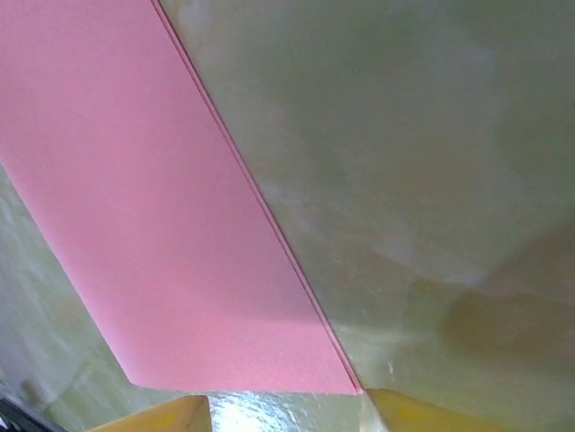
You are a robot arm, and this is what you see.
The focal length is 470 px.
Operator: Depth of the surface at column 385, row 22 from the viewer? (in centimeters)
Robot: about 5.9 cm
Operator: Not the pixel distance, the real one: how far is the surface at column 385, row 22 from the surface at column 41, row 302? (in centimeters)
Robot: about 20.7 cm
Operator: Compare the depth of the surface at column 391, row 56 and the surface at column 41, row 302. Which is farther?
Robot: the surface at column 41, row 302
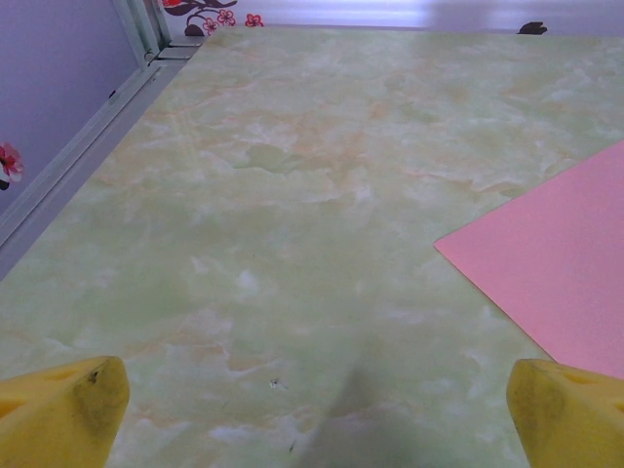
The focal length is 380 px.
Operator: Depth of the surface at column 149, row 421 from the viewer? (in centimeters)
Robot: about 15.5 cm
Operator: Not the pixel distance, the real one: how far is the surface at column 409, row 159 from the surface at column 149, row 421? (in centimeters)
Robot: about 20.5 cm
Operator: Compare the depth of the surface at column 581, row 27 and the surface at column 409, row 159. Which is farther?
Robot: the surface at column 581, row 27
